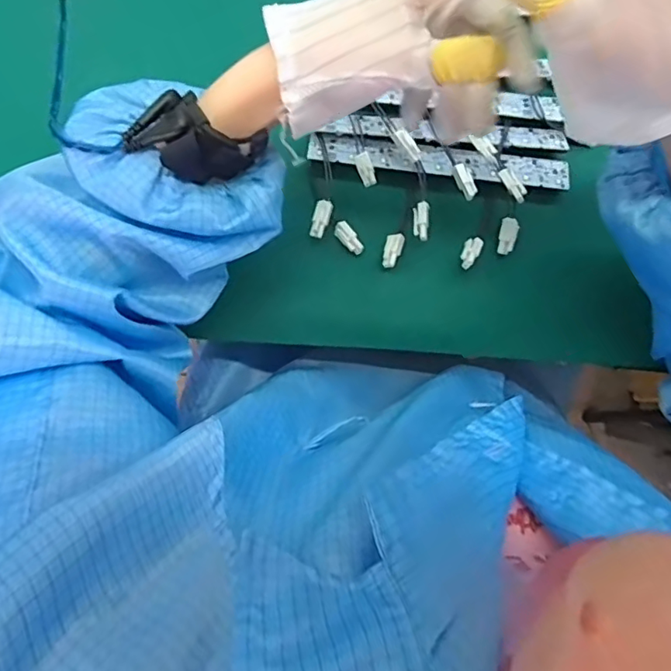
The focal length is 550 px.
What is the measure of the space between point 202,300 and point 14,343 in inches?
3.93

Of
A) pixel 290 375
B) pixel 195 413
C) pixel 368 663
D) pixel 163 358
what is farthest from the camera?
pixel 195 413

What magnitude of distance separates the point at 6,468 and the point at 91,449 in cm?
3.2

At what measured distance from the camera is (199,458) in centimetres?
26.2

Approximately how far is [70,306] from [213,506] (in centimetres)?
11.8

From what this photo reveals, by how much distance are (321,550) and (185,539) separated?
5.5 centimetres

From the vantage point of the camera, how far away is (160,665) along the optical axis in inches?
7.65

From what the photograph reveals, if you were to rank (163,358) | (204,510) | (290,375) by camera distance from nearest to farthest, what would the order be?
(204,510) → (163,358) → (290,375)

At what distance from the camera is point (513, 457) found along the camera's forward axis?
0.28m

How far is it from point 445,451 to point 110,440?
0.501 feet

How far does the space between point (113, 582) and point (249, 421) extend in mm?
110

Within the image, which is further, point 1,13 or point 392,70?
point 1,13

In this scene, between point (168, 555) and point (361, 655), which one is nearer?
point (361, 655)

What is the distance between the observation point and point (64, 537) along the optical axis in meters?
0.20

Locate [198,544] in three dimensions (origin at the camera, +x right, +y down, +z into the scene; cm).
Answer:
(-5.5, 8.0, 24.3)

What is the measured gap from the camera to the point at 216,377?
1.535ft

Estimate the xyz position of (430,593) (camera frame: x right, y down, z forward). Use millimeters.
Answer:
(33, 85, 211)

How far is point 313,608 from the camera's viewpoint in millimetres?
210

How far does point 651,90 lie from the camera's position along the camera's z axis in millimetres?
181

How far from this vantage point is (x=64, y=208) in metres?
0.27

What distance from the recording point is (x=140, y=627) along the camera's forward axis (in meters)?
0.20

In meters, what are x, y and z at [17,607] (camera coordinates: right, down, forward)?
(-0.093, 0.076, 0.181)

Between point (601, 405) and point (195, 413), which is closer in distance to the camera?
point (195, 413)
